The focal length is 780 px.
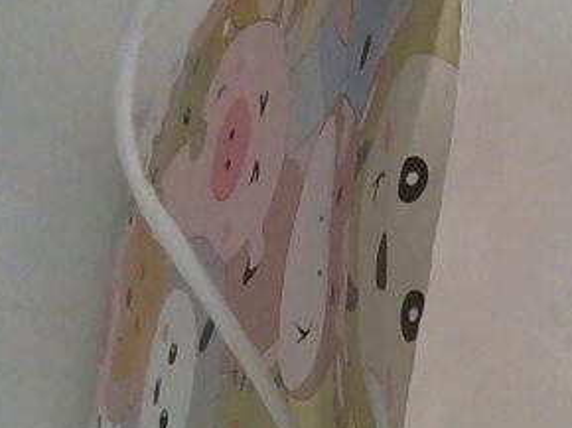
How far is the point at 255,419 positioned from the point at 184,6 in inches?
10.78

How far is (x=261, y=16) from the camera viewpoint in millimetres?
167

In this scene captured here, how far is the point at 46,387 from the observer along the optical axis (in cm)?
32.3

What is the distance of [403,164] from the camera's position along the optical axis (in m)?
0.09

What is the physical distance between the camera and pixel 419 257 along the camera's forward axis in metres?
0.08

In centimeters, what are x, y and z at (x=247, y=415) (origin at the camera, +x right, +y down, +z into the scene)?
(-0.7, 3.5, 13.7)

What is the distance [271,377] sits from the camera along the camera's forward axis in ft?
0.43

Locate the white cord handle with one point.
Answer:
(129, 139)

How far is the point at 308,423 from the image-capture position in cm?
11.5

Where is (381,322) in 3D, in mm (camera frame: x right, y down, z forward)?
(11, 12, 87)

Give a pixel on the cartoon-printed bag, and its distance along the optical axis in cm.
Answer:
[255,255], 14.8 cm

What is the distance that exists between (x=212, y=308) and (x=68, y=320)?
7.26 inches

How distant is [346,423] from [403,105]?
1.60 inches

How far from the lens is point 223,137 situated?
18.0 cm

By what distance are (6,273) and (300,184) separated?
0.733 ft

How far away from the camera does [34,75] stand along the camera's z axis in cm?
34.0
